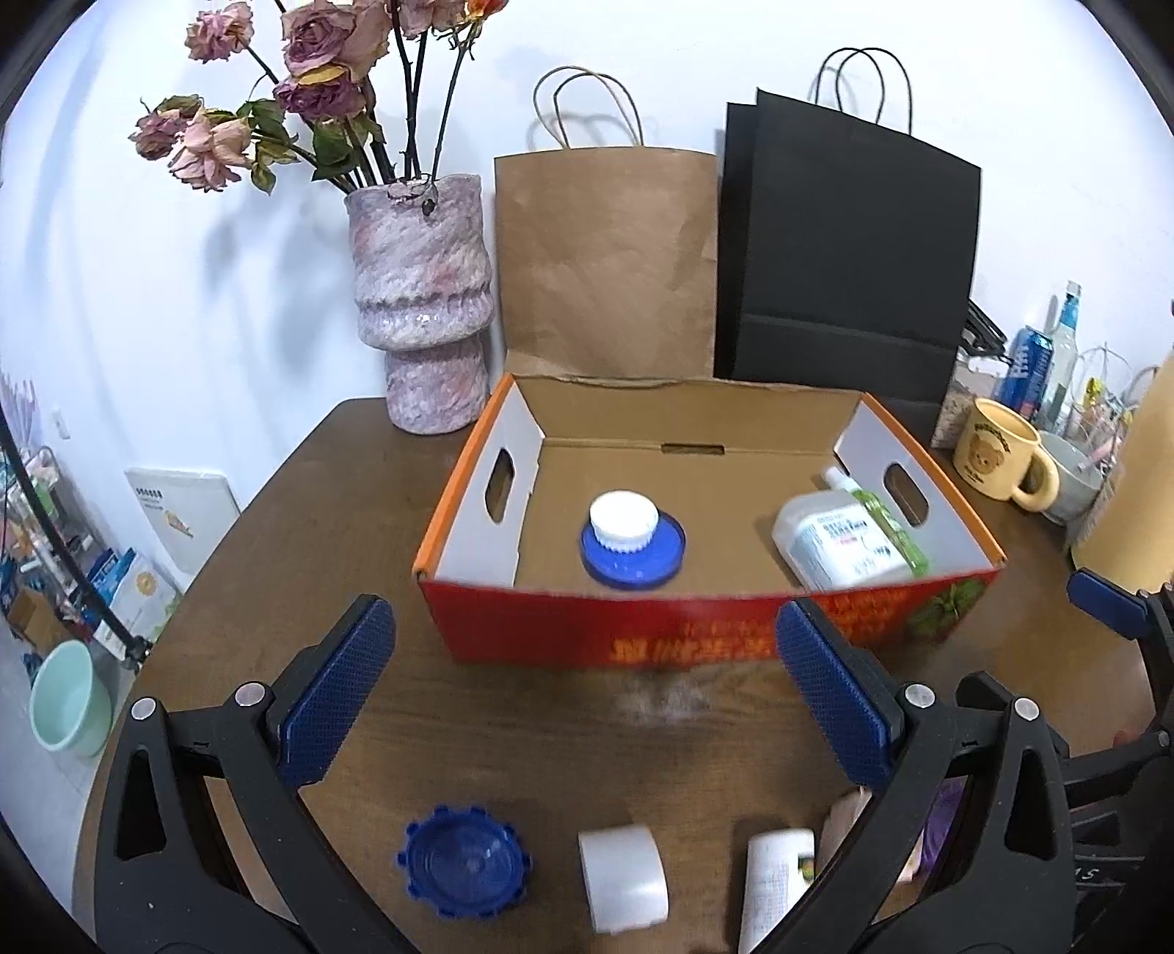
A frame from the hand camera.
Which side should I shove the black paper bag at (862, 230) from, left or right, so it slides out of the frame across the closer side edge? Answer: left
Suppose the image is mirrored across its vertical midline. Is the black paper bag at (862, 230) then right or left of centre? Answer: left
